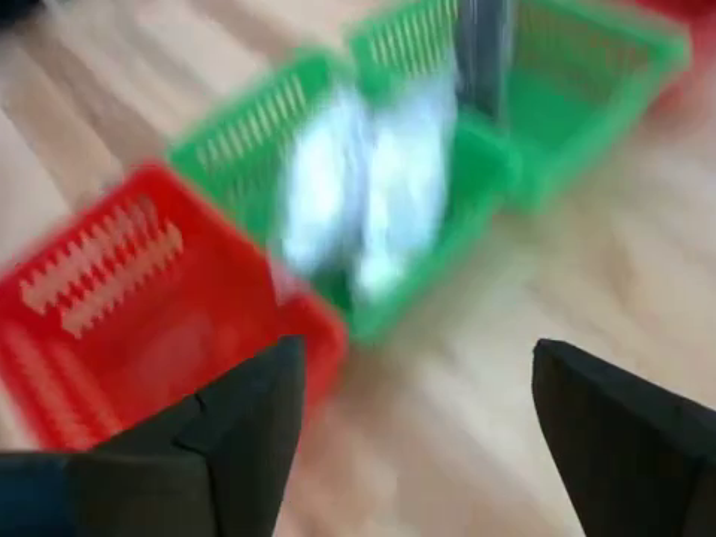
From the lens, the surface at x=102, y=223 is about 10 inches away.
Between the surface at x=476, y=49 and the surface at x=500, y=296, the more distant from the lens is the surface at x=476, y=49.
The segment joining the surface at x=595, y=73 and the surface at x=476, y=49 has a length of 3 inches.
The distance between the lens and the surface at x=130, y=221 is 10 inches.
Seen from the camera, the surface at x=534, y=237 lies at a depth of 10 inches.
A straight line from the surface at x=500, y=296 to the surface at x=82, y=358 would be 9 inches long.
The camera sees the surface at x=82, y=358 at a depth of 10 inches.
The range from the camera to the surface at x=595, y=73 is 11 inches.
